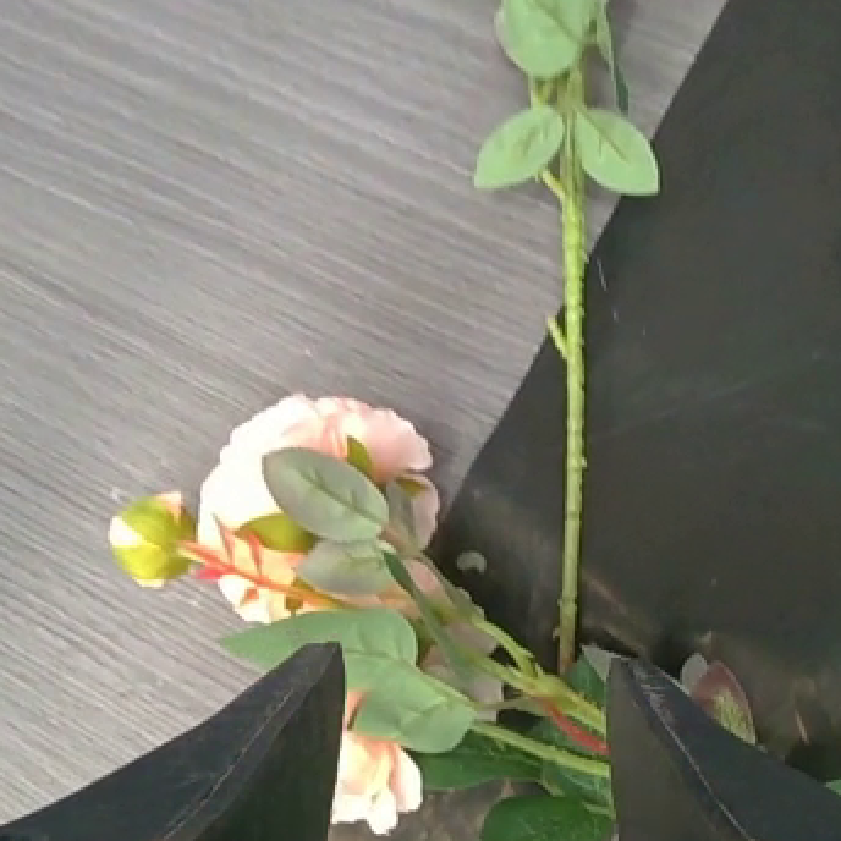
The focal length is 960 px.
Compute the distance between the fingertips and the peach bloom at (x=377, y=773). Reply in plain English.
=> The peach bloom at (x=377, y=773) lies roughly 132 millimetres from the fingertips.
